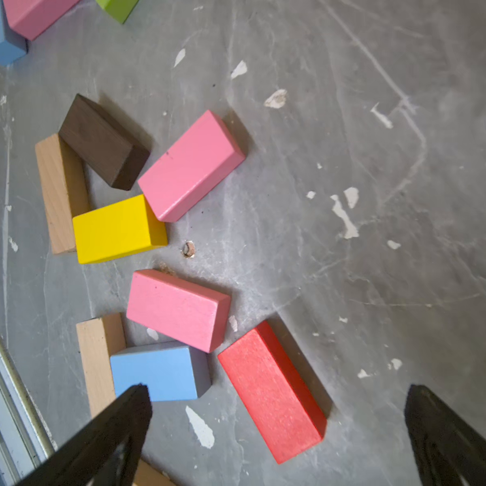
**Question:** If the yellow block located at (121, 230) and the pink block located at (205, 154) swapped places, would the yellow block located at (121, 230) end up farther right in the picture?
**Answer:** Yes.

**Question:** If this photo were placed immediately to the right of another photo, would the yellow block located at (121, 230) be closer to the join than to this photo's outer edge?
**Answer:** Yes.

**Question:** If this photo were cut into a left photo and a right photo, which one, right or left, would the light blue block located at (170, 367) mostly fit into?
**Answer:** Left.

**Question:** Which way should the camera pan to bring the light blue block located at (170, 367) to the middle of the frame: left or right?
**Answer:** Left.

